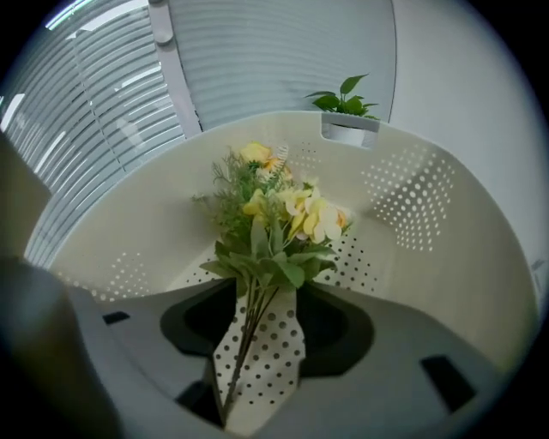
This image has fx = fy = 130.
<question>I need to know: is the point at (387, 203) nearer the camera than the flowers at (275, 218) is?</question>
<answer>Nope</answer>
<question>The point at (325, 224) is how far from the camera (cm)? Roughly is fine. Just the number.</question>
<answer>11</answer>
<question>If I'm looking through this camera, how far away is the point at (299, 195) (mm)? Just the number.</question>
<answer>112</answer>
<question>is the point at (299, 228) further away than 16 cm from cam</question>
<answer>Nope</answer>
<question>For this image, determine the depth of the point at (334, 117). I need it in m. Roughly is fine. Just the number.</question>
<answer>0.13</answer>
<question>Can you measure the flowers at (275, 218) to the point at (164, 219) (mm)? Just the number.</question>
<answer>119</answer>
